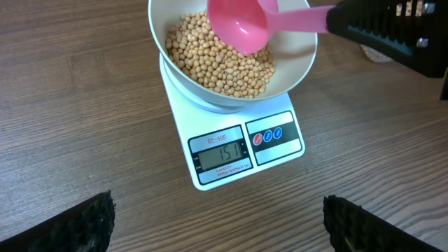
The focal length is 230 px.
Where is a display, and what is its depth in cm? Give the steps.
Position in the image: (221, 155)
Edges: (200, 162), (240, 148)
Span in the image = √((240 - 200)² + (162 - 148)²) = 42 px
Actual span ≈ 5.0 cm
Distance = focal length × actual span / span in the image = 230 × 5.0 / 42 = 27.4 cm
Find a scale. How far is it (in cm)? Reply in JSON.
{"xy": [240, 140], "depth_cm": 27.5}
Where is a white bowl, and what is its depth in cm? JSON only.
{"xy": [295, 45], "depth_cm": 25.7}
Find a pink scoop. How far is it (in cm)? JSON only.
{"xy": [246, 20], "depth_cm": 23.7}
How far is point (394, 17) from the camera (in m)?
0.148
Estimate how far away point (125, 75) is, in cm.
28.2
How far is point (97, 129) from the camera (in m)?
0.259
